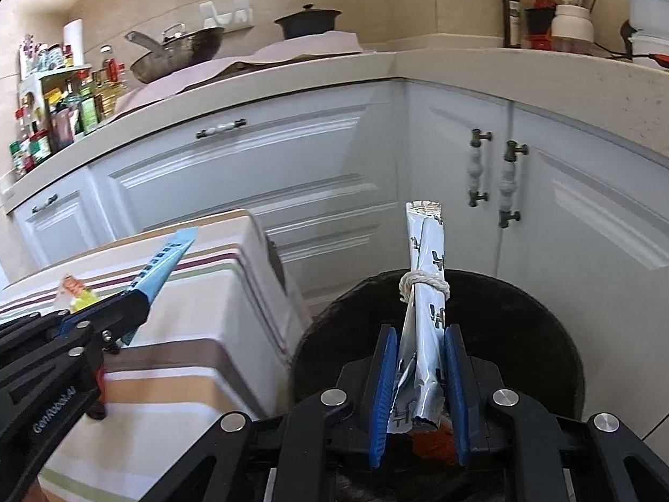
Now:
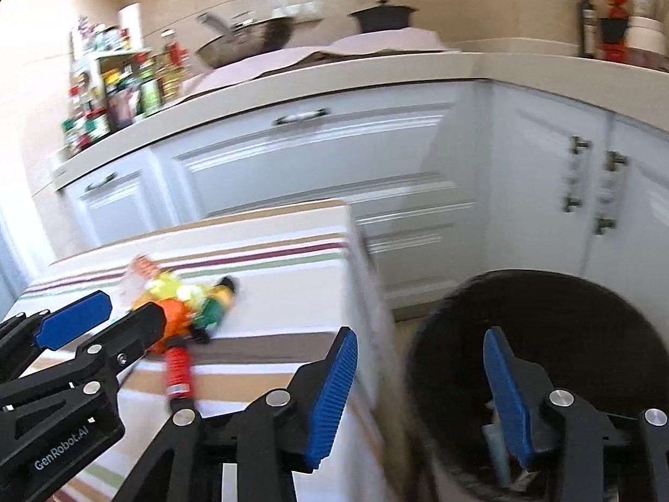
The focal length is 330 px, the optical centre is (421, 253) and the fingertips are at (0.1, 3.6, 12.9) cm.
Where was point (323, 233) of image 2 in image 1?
[222, 244]
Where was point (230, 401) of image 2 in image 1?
[131, 403]
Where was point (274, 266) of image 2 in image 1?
[175, 279]
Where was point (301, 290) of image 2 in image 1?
[193, 300]
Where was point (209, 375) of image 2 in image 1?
[118, 380]
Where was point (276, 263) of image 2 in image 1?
[178, 275]
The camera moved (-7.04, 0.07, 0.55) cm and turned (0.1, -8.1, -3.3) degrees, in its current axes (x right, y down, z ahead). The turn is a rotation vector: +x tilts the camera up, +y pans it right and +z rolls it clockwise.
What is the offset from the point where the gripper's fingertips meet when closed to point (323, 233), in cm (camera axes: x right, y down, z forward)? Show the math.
Same point in image 1: (222, 244)
Lens distortion: too large to triangulate
Depth by eye ≈ 35.1 cm
Right of the camera ≈ -10.7 cm
Down from the camera ≈ -2.2 cm
From the fingertips = (right, down, depth) − fingertips = (-10.7, -2.2, 35.1) − (0.1, 3.6, 12.9) = (-10.8, -5.8, 22.2) cm
Would closing now pinch that exact spot? no
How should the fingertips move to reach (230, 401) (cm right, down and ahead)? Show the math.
Same point in image 1: (131, 403)
Lens distortion: too large to triangulate
Depth by eye ≈ 17.6 cm
Right of the camera ≈ -12.6 cm
Down from the camera ≈ 9.8 cm
From the fingertips = (right, down, depth) − fingertips = (-12.6, 9.8, 17.6) − (0.1, 3.6, 12.9) = (-12.7, 6.2, 4.7) cm
Would closing now pinch that exact spot? no
